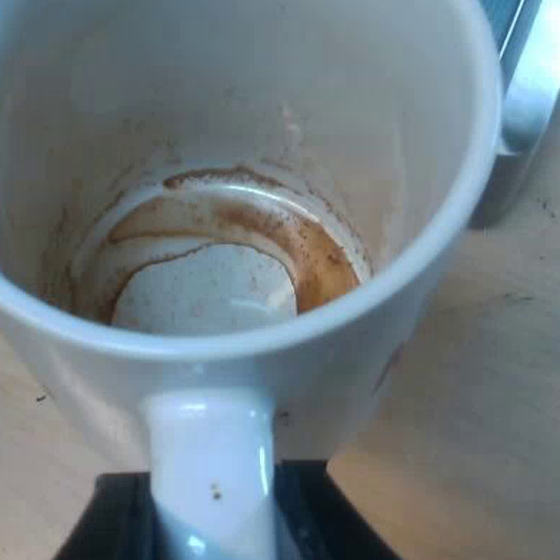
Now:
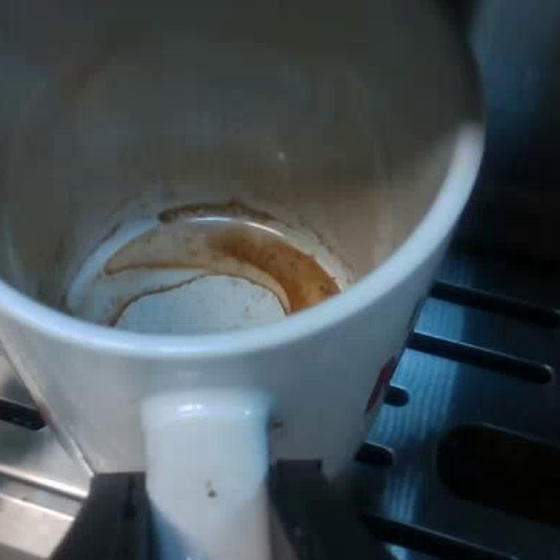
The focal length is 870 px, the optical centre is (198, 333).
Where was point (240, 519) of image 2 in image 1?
moved
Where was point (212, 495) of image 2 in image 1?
moved
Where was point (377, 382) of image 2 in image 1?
on the gripper
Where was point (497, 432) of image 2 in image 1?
out of view
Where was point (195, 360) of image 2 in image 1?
moved
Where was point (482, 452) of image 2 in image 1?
out of view
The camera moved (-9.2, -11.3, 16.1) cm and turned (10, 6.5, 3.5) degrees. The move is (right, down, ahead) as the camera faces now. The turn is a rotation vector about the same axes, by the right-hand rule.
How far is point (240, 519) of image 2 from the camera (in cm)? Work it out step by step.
Match in image 1: it moved, so can't triangulate
Estimated depth ≈ 10.5 cm
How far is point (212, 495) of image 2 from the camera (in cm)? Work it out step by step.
Match in image 1: it moved, so can't triangulate
Estimated depth ≈ 10.6 cm
